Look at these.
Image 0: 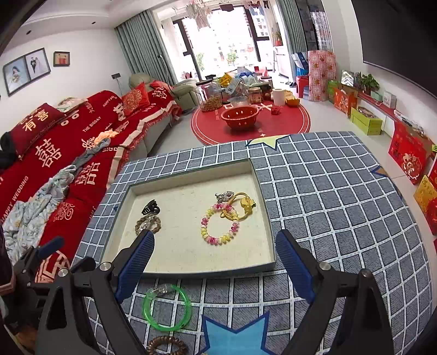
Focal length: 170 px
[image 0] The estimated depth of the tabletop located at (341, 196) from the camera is 0.24 m.
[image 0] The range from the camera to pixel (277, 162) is 0.35 m.
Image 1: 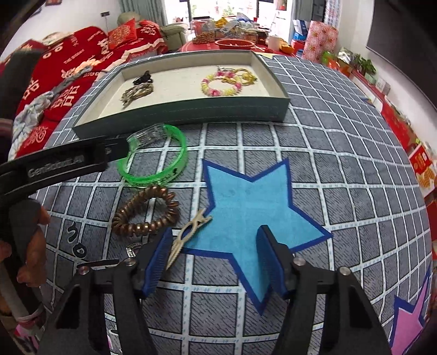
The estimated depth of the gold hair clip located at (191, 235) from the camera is 0.12 m.
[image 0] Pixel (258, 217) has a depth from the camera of 0.26 m.
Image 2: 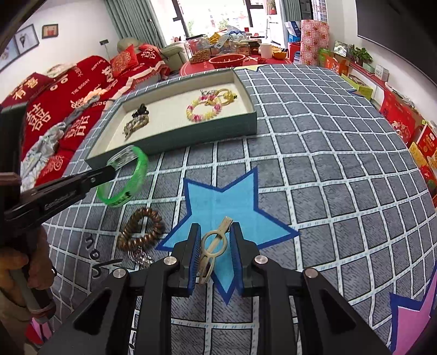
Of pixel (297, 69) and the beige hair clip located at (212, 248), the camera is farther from pixel (297, 69).
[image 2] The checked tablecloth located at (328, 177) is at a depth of 0.16 m.
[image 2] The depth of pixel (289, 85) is 0.29 m.
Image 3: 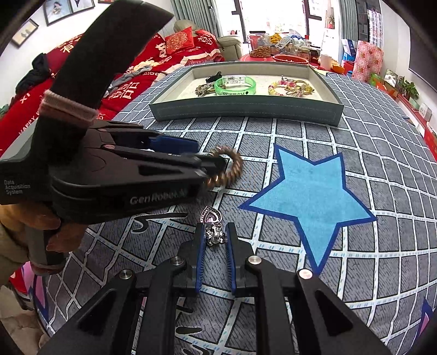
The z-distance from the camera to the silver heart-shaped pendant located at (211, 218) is 0.14 m.
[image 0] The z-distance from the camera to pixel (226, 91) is 1.10 m.
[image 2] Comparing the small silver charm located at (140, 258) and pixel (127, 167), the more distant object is pixel (127, 167).
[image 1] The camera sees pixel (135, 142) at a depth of 0.17 m.
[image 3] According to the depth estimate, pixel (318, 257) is 0.10 m from the camera.
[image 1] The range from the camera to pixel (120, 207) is 0.14 m.
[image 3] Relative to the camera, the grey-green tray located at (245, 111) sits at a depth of 0.21 m.
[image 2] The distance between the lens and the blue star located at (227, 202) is 0.17 m.
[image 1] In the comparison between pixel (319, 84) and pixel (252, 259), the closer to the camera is pixel (252, 259).
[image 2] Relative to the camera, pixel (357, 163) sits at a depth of 0.16 m.
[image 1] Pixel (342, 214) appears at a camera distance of 0.12 m.
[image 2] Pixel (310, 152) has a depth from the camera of 0.18 m.
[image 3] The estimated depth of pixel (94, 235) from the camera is 0.15 m.
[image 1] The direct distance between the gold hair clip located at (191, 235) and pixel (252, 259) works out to 0.05 m.
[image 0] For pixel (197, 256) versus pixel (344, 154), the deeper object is pixel (344, 154).
